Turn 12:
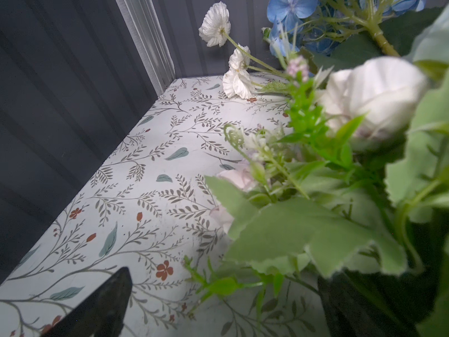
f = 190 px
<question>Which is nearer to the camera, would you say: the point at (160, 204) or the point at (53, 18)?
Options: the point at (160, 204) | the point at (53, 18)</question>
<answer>the point at (160, 204)</answer>
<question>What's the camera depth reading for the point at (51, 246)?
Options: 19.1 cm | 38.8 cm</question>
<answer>19.1 cm</answer>
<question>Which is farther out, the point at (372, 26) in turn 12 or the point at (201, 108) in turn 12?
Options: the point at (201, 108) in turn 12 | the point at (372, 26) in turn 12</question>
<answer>the point at (201, 108) in turn 12</answer>
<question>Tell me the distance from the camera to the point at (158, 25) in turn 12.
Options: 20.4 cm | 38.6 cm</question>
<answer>38.6 cm</answer>
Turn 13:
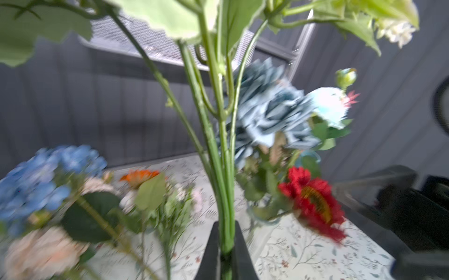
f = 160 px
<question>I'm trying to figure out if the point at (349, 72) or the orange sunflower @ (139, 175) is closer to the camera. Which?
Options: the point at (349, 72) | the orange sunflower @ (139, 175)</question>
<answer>the point at (349, 72)</answer>
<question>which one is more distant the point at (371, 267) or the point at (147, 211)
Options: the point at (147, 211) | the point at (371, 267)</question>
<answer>the point at (371, 267)</answer>
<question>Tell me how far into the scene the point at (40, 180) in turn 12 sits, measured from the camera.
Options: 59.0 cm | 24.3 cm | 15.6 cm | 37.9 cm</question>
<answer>24.3 cm</answer>
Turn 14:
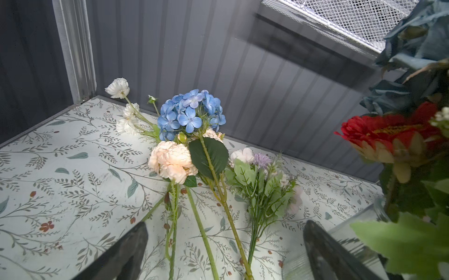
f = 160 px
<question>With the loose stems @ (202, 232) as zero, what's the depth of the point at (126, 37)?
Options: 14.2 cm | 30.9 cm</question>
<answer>14.2 cm</answer>
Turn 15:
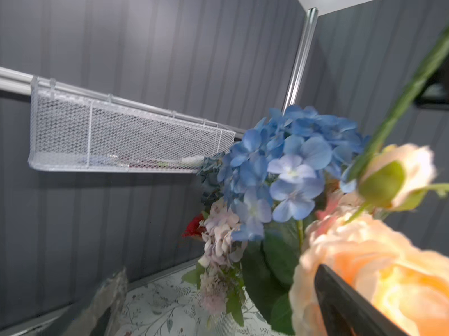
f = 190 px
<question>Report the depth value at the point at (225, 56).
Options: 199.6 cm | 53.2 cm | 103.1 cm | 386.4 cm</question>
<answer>53.2 cm</answer>
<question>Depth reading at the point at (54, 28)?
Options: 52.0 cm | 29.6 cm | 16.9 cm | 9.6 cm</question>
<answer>29.6 cm</answer>
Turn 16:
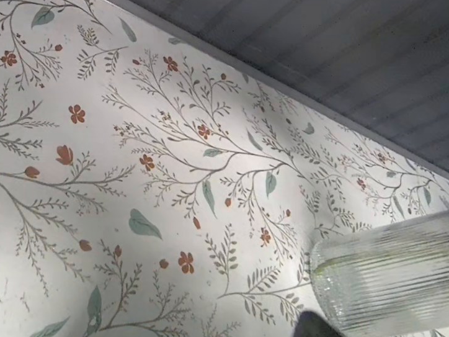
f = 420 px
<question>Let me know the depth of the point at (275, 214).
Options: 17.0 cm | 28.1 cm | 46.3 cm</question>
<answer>46.3 cm</answer>
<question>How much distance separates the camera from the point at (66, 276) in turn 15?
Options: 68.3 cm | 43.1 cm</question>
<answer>43.1 cm</answer>
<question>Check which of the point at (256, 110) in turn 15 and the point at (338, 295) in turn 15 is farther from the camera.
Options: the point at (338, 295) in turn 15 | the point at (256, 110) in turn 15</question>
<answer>the point at (256, 110) in turn 15</answer>
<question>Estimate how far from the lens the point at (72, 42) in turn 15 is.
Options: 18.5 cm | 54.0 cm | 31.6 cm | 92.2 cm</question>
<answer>31.6 cm</answer>
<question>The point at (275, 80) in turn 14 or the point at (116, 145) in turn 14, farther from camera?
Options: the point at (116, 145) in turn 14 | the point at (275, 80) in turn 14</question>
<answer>the point at (275, 80) in turn 14</answer>
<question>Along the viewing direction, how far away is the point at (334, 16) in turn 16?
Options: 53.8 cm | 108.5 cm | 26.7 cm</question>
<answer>53.8 cm</answer>
